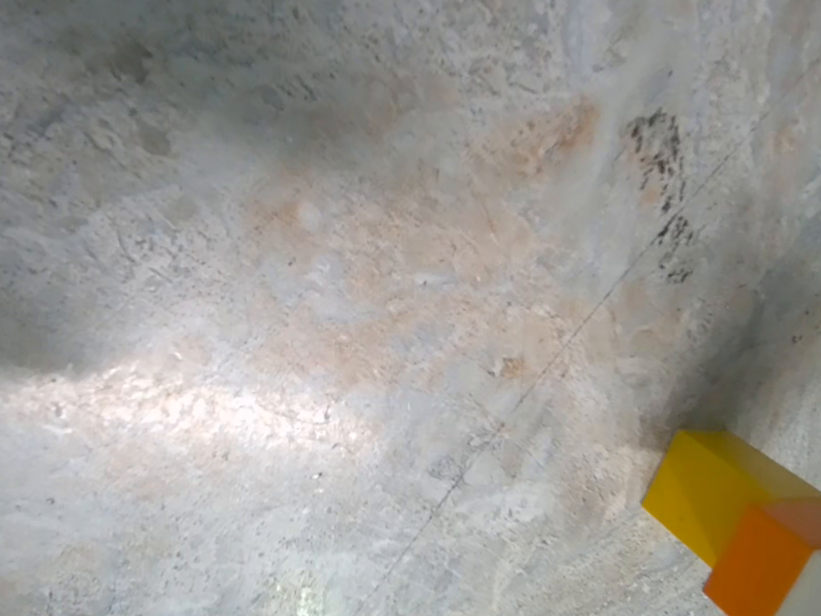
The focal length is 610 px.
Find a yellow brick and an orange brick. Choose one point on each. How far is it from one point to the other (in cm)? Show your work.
Yellow brick: pixel (715, 476), depth ≈ 20.5 cm
Orange brick: pixel (782, 530), depth ≈ 17.4 cm
Offset across the image ≈ 0.6 cm
Depth offset = 20.5 − 17.4 = 3.1 cm
Distance = √(offset across the image² + depth offset²) = √(0.6² + 3.1²) = 3.2 cm
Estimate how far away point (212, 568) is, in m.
0.161
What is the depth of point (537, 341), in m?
0.176
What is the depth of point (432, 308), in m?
0.157
